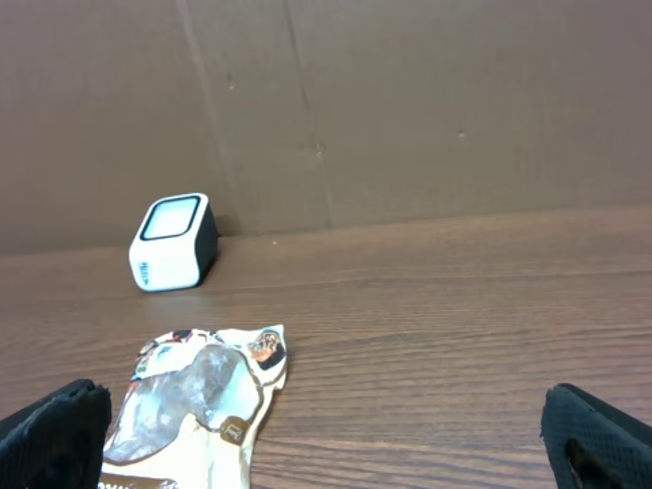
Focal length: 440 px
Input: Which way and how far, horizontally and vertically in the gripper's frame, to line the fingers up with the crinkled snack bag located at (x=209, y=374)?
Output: Move 10 cm to the left and 17 cm down.
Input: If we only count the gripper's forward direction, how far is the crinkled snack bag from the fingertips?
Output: About 21 cm.
